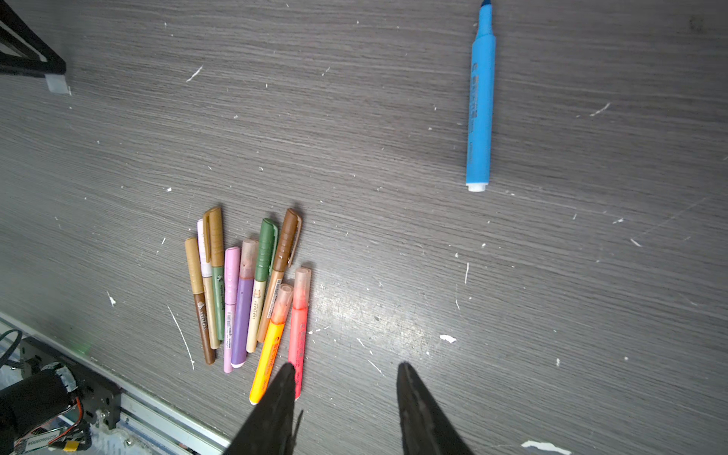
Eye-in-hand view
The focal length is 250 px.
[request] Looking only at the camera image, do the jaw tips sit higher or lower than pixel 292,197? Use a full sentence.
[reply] In the camera image, the jaw tips appear lower than pixel 292,197.
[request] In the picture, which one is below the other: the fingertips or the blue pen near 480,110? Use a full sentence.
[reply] In the picture, the fingertips are below the blue pen near 480,110.
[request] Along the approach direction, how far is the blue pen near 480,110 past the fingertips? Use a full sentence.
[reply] In the pointing direction, the distance still to close between the jaws and the blue pen near 480,110 is 13.6cm.
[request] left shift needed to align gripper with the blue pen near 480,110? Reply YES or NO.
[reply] NO
